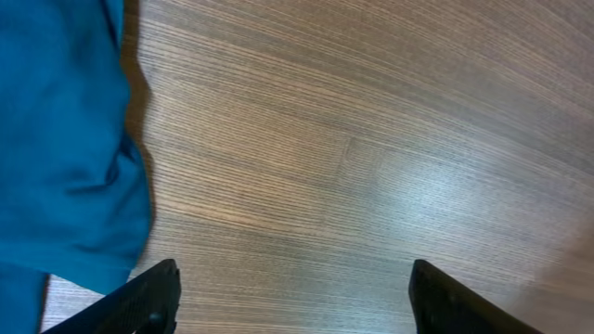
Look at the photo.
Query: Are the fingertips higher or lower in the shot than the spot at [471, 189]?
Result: Lower
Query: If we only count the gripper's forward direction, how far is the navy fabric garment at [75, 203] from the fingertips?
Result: 0.087m
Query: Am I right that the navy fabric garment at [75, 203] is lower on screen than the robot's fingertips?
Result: No
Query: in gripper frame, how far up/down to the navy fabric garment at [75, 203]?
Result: 0.031m down
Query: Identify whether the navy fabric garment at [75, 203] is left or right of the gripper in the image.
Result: Left
